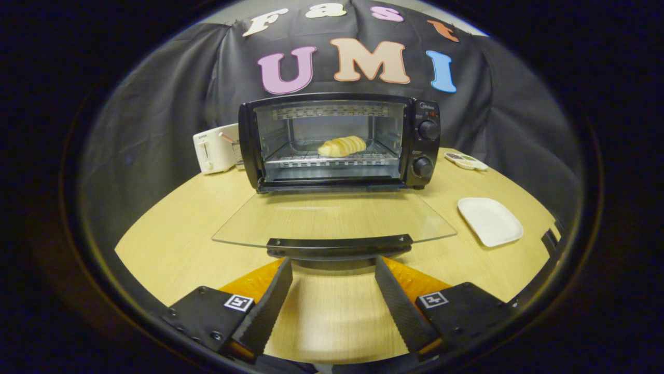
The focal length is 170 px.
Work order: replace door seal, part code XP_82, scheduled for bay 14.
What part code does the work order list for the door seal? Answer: XP_82
The dark handle at (340, 244) — depth? Reply in plain English. Answer: I'd say 158 millimetres.
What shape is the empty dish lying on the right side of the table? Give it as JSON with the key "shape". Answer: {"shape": "rectangular with rounded corners"}
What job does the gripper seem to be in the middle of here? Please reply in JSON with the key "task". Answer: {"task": "putting bread into or taking it out of a toaster oven"}
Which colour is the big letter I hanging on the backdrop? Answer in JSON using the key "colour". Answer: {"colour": "blue"}
Where along the depth axis is the white toaster at (215, 148), counting from the camera? Reply in plain English. Answer: The camera is 429 millimetres from the white toaster at (215, 148).
